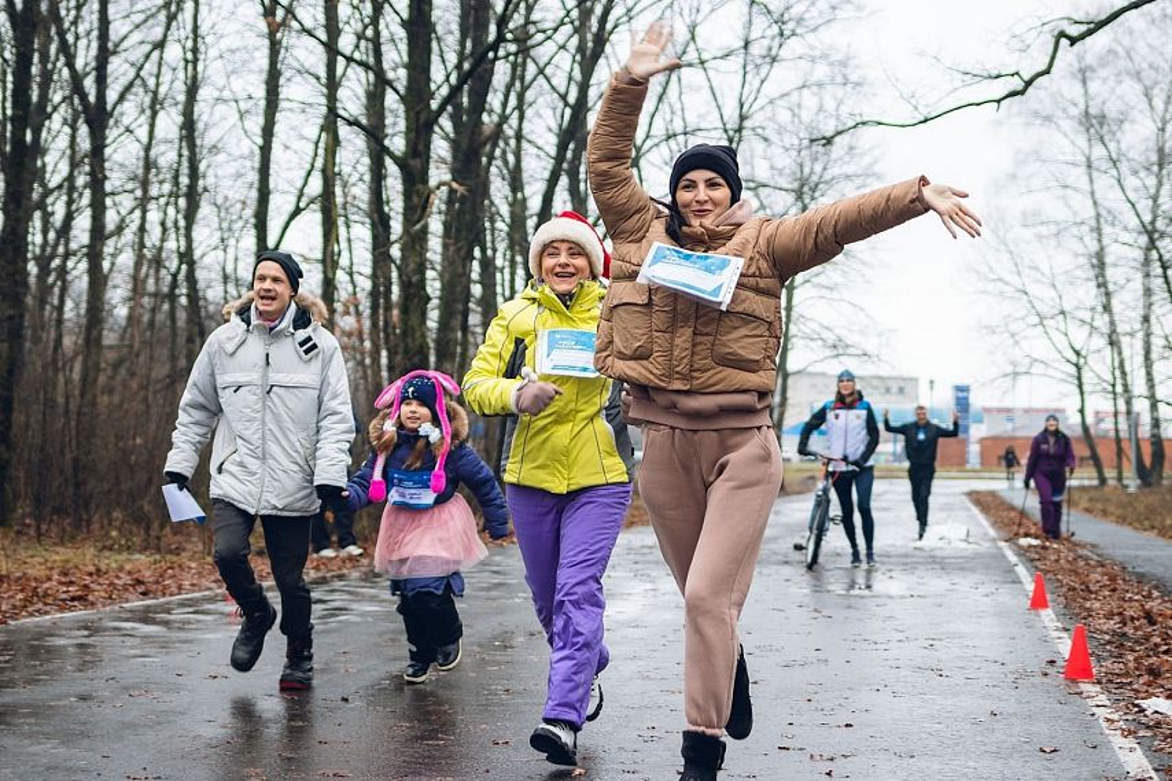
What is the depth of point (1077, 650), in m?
8.375
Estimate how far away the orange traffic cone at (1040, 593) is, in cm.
1240.6
